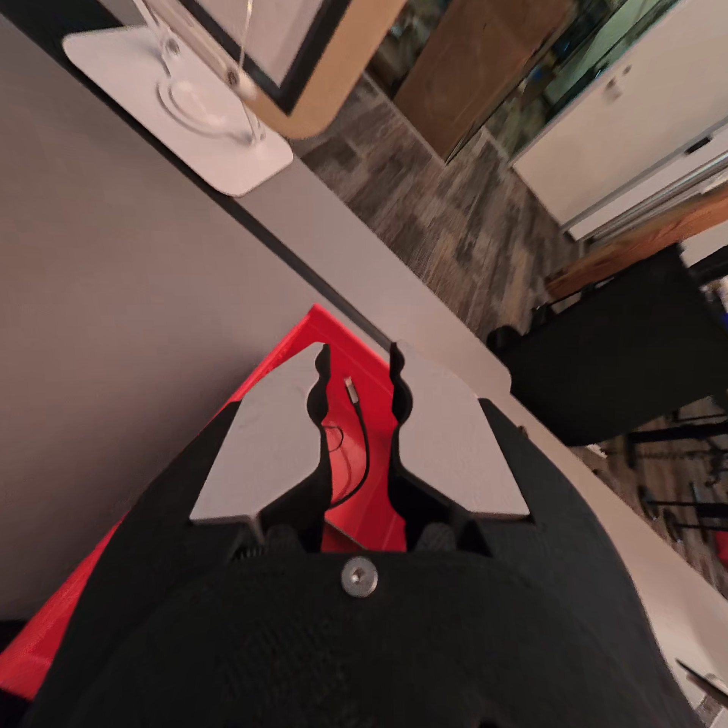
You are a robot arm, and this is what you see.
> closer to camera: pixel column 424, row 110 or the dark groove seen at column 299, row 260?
the dark groove seen at column 299, row 260
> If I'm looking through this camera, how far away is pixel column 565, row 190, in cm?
325.1cm
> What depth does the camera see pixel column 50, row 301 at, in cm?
26.1cm
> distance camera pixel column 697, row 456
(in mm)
3241mm
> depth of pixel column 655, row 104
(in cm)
257.6cm
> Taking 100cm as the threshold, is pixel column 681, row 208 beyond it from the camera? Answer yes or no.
yes
